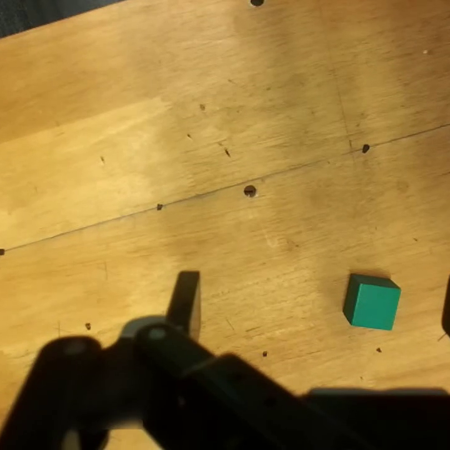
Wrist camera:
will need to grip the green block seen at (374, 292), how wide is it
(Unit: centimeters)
I'd estimate 3.7 centimeters.
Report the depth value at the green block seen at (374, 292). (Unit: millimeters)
337 millimeters, roughly.
